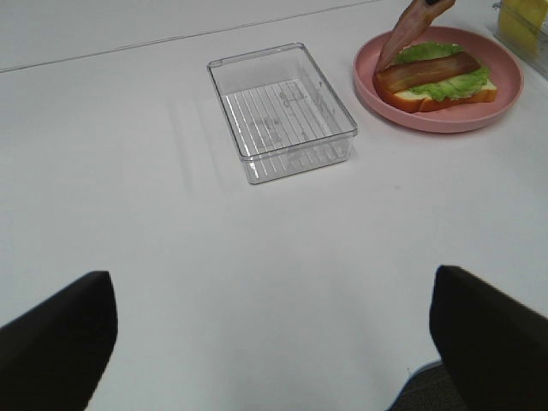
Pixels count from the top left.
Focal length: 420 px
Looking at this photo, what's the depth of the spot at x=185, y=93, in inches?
approximately 23.2 in
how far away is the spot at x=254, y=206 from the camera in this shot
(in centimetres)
approximately 45.5 cm
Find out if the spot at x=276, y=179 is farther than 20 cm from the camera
yes
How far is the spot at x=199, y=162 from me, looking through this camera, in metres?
approximately 0.502 m
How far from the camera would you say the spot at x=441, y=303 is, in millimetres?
approximately 115 mm
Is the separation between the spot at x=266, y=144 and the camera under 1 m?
yes
